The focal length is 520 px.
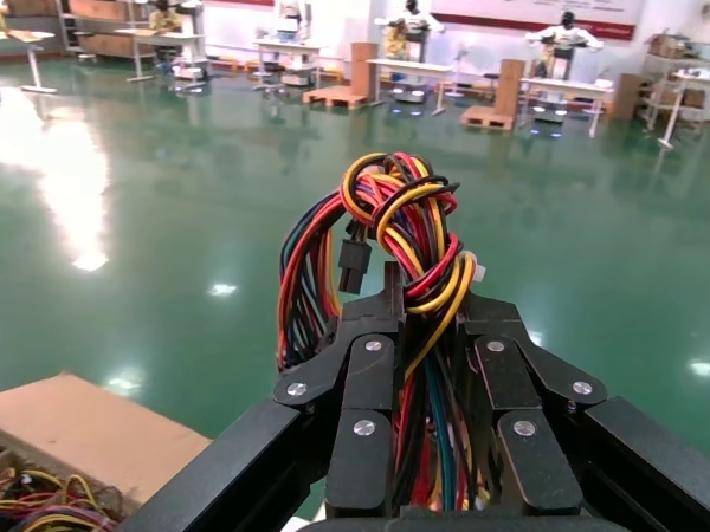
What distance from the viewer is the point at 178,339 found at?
2.165m

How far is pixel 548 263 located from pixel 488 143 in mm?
2642

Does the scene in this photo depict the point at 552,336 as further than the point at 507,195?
No

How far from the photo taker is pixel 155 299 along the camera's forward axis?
2415 millimetres

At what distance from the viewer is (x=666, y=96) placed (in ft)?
19.734

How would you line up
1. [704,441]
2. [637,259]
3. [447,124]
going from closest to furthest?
[704,441] → [637,259] → [447,124]

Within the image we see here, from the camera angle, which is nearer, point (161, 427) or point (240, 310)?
point (161, 427)

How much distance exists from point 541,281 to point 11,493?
2671 millimetres

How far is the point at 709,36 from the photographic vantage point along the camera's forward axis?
579.0cm

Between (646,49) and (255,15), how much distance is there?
5041 mm

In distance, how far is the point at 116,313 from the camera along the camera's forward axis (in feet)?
7.530

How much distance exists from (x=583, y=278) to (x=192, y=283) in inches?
83.24

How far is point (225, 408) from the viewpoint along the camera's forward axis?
183.2cm

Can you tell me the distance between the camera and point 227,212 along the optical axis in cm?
334.7

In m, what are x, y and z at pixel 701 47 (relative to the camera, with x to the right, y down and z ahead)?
(4.081, -2.580, 5.810)

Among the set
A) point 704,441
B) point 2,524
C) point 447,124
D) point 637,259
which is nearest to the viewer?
point 2,524

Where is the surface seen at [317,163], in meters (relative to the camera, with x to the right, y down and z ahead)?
(-0.305, -0.853, 4.361)

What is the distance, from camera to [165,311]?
234.3 cm

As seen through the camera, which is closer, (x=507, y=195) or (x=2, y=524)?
(x=2, y=524)

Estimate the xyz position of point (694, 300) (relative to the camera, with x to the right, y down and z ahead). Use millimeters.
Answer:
(1856, 191, 2684)

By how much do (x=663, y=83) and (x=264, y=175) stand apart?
4.932 metres

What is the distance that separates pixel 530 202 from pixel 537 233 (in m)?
0.587

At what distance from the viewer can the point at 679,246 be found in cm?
332.7
